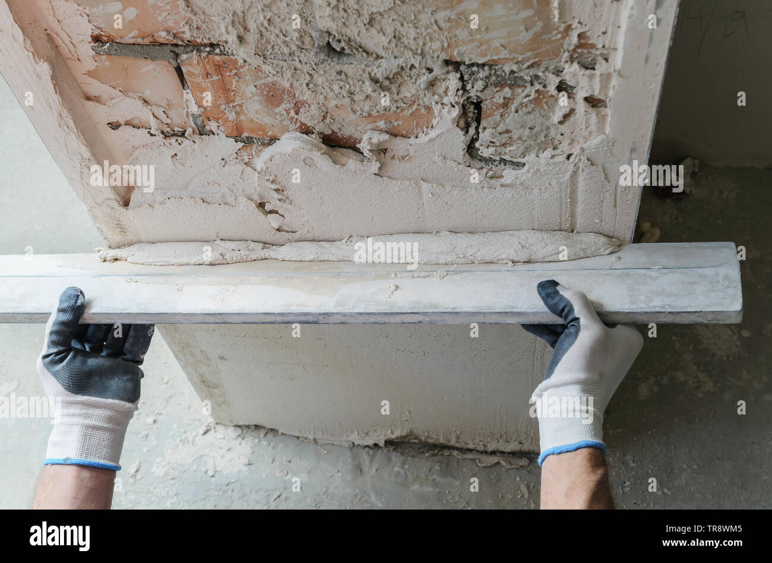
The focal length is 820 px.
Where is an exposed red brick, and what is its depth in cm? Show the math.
Position in the image: (278, 104)
Edge pixels: (187, 84), (419, 132)
Size in the image = sqrt((419 - 187)^2 + (132 - 84)^2) = 237 px
Physical size: about 23.6 cm
Depth = focal length * physical size / size in the image = 820 * 23.6 / 237 = 81.7 cm
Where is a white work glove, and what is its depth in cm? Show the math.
Position in the image: (578, 370)
Edge pixels: (570, 451), (584, 295)
Size in the image = sqrt((584 - 570)^2 + (451 - 295)^2) = 157 px
Physical size: about 16.1 cm
Depth = focal length * physical size / size in the image = 820 * 16.1 / 157 = 84.1 cm
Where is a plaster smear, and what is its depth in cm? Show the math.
Position in the image: (395, 246)
Edge pixels: (102, 254), (619, 246)
Size in the image = sqrt((619 - 102)^2 + (254 - 246)^2) = 517 px
Physical size: about 55.8 cm
Depth = focal length * physical size / size in the image = 820 * 55.8 / 517 = 88.5 cm
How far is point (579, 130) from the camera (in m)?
0.788
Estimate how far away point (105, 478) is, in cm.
88.5
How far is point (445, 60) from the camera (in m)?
0.762
